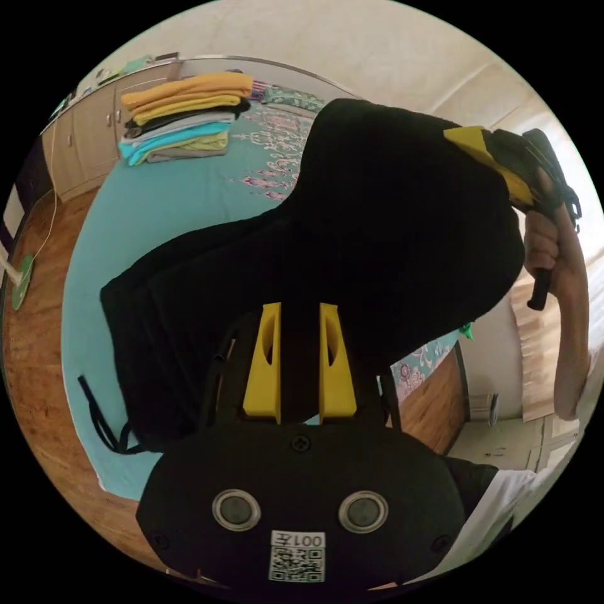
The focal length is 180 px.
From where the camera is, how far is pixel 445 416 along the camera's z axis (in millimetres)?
1146

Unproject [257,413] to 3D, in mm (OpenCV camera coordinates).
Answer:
(-19, 42, 61)

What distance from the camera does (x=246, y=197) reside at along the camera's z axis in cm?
31.6

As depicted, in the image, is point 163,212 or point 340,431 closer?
point 340,431

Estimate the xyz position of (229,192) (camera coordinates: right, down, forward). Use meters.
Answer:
(-0.157, -0.236, 0.303)

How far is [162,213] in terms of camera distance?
231 millimetres

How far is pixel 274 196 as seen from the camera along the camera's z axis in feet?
1.143

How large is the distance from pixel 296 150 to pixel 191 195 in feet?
1.431

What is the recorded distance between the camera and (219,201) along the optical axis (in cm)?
28.7

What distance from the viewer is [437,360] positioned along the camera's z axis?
1.306 feet

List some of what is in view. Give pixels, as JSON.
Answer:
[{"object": "wood floor", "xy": [38, 327]}, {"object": "wooden cabinet", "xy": [89, 135]}, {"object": "black pants", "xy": [378, 238]}, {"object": "teal bed", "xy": [157, 207]}]

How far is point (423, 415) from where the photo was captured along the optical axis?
1017mm

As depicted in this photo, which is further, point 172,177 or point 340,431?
point 172,177

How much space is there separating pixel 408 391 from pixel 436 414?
1406 millimetres

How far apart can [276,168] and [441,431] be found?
215.2cm

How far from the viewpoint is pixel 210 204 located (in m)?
0.277

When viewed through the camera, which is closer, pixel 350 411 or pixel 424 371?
pixel 350 411
